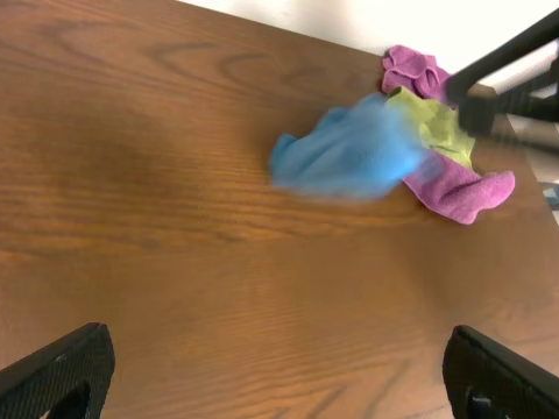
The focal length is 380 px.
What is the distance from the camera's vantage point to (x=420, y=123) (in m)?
0.651

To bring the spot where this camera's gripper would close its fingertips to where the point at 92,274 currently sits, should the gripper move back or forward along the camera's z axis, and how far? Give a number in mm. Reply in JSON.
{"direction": "forward", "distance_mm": 242}

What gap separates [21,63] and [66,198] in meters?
0.152

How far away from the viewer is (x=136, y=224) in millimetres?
375

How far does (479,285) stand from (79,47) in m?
0.667

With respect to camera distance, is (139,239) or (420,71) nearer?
(139,239)

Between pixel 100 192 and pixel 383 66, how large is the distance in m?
0.585

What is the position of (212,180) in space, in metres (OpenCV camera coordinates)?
(-0.078, -0.033, 0.439)

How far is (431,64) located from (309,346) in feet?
1.891

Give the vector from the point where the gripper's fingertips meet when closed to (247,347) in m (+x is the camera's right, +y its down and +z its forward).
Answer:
(-0.031, 0.107, 0.291)

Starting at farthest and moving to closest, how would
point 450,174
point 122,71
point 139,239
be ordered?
point 450,174, point 122,71, point 139,239

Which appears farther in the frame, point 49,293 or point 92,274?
point 92,274

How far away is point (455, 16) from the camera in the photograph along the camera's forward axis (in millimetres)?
715

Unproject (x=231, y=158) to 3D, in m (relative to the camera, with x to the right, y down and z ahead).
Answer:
(-0.060, -0.062, 0.464)

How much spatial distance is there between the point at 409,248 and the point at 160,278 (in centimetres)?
37.2

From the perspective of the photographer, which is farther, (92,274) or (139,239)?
(139,239)

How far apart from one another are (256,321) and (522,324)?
51.5 cm

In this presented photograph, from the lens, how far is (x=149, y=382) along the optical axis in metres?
0.328

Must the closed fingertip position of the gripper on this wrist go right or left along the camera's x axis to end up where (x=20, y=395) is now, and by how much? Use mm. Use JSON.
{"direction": "left", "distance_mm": 42}

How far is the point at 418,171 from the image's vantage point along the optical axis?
617 millimetres

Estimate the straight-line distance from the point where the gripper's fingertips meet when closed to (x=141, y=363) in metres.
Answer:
0.283

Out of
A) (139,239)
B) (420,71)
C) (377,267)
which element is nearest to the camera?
(139,239)

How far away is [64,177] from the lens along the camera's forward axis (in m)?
0.356

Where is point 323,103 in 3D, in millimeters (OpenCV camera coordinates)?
(68, -168, 597)

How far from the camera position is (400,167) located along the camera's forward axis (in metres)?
0.388

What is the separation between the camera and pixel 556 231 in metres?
0.852

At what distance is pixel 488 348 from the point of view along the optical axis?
0.079 metres
